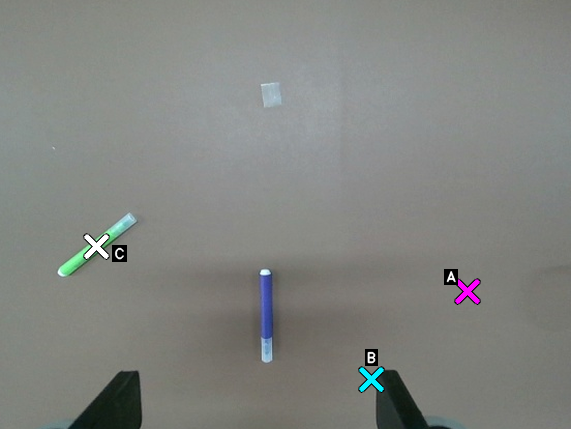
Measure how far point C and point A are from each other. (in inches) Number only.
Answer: 20.3
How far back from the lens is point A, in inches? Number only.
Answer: 21.7
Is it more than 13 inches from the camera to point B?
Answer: yes
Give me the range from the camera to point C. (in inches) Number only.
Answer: 21.5
